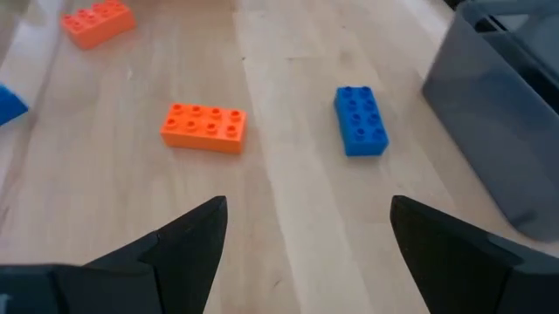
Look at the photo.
### Pulling a string tight with the orange block at x=203, y=128 as the anchor and the blue block at x=362, y=119 as the far end, which way does it stretch in the image, right or left?
(A) left
(B) right
(B) right

### Counting pixel columns from the left edge, does the orange block at x=203, y=128 sit in a higher-numbered column than the blue block at x=362, y=119?
(A) yes
(B) no
(B) no

